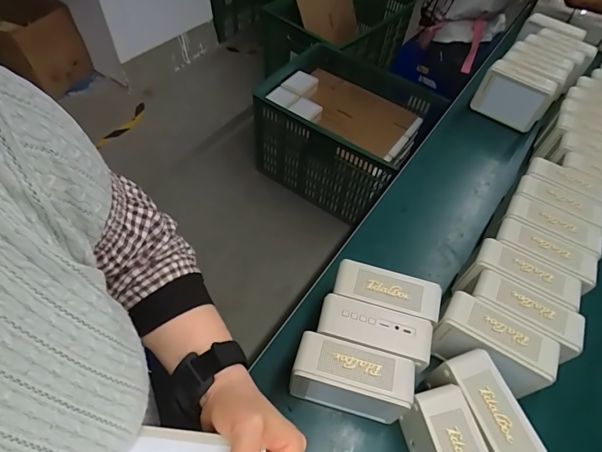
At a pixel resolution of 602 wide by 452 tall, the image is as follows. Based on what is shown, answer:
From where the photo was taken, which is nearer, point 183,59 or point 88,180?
point 88,180

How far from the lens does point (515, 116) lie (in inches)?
33.27

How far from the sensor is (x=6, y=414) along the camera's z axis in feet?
0.600

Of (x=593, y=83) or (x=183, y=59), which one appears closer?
(x=593, y=83)

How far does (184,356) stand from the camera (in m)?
0.325

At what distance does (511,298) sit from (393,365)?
19.0 centimetres

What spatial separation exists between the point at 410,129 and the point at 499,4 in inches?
20.51

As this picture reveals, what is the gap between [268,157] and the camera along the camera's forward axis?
1.714m

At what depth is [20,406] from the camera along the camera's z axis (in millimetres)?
189

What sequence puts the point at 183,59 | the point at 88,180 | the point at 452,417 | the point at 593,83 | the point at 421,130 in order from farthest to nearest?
the point at 183,59, the point at 421,130, the point at 593,83, the point at 452,417, the point at 88,180

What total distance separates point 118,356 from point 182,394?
3.96 inches

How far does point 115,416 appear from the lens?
0.793 ft

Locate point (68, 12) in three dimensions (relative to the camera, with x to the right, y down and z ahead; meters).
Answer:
(-1.141, -1.044, 1.865)

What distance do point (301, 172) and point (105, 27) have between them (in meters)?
1.207

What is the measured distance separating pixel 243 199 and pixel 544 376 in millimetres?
1609

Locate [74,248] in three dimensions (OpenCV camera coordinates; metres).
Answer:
(-0.139, 0.014, 0.233)

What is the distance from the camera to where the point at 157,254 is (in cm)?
34.6

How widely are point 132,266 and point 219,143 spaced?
174.3 centimetres

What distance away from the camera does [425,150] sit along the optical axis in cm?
81.8

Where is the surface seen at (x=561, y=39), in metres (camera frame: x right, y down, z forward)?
(0.617, -0.440, 0.902)

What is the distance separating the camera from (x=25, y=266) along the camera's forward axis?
7.81 inches

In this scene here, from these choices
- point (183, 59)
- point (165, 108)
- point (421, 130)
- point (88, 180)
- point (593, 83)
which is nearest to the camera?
point (88, 180)

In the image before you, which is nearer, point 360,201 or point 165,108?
point 360,201
